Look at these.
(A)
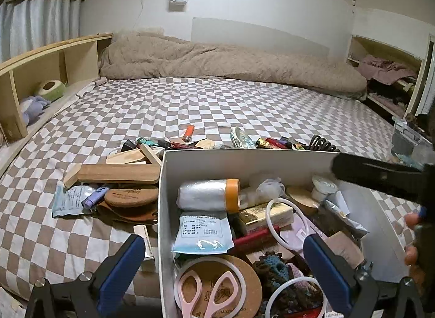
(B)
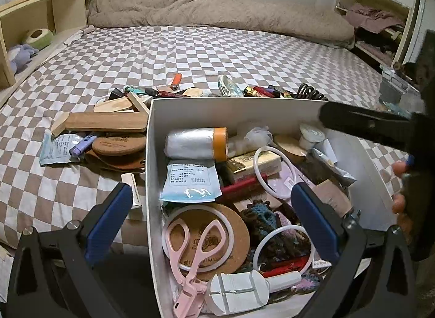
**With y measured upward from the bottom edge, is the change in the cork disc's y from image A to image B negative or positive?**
positive

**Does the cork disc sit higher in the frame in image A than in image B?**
no

